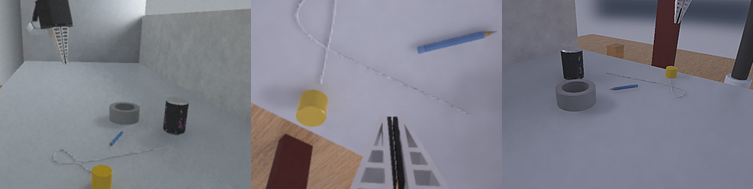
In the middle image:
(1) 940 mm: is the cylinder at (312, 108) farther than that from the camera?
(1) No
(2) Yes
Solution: (1) No
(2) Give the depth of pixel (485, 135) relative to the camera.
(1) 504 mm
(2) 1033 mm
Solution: (1) 504 mm
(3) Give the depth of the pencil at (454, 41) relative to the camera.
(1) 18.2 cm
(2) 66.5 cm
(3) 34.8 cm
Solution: (3) 34.8 cm
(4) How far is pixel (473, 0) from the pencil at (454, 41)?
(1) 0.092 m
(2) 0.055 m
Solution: (2) 0.055 m
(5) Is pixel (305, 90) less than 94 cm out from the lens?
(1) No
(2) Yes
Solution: (2) Yes
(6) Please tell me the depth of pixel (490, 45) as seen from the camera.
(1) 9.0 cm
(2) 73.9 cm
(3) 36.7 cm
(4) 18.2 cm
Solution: (3) 36.7 cm
